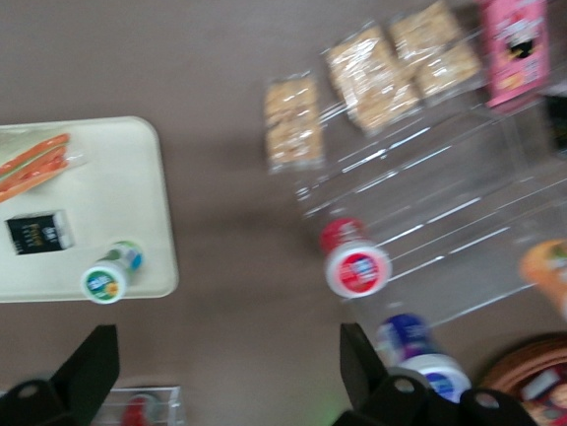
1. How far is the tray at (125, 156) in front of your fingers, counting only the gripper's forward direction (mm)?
363 mm
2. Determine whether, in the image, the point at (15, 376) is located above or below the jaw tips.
below
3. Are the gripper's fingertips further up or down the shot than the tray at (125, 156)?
down
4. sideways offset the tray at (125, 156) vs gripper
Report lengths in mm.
left by 168 mm
